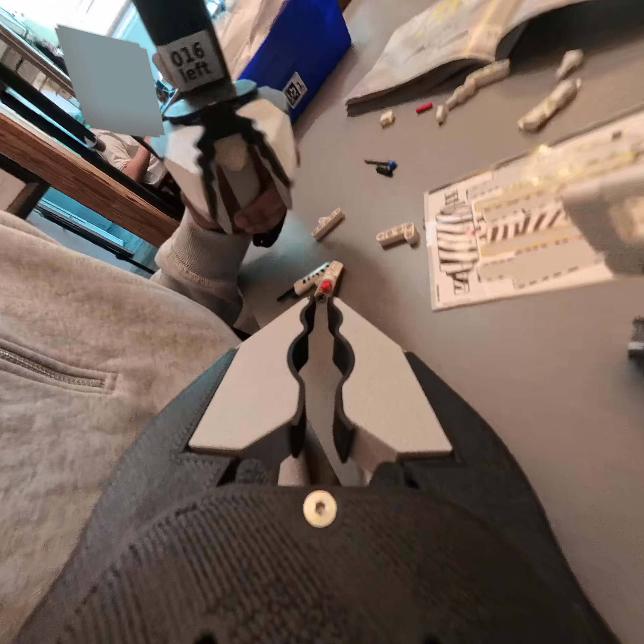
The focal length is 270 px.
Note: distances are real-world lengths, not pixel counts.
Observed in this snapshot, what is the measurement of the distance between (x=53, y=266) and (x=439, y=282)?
1.010ft

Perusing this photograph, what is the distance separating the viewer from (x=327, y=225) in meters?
0.28

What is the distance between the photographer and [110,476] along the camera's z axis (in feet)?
0.56

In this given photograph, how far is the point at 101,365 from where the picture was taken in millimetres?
208

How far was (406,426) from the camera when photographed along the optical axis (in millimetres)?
69

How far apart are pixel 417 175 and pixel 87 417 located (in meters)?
0.32

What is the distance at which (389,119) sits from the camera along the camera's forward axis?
29.2cm

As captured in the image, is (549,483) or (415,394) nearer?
(415,394)

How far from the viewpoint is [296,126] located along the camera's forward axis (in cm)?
46.6

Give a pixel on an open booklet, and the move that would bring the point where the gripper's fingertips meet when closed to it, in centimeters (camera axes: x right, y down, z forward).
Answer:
(435, 45), offset (11.3, -25.9, 11.5)

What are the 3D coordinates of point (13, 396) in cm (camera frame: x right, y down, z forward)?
(-18.9, 4.6, 16.5)

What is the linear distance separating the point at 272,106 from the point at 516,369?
21.7 centimetres

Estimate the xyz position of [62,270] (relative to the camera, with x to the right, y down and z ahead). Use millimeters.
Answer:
(-220, -44, 229)

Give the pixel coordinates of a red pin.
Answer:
(327, 282)

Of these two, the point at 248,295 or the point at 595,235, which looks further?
the point at 248,295

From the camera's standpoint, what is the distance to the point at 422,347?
0.17m

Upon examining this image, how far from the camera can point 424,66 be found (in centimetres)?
26.7

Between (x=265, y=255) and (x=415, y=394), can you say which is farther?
(x=265, y=255)

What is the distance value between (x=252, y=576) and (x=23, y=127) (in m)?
1.99
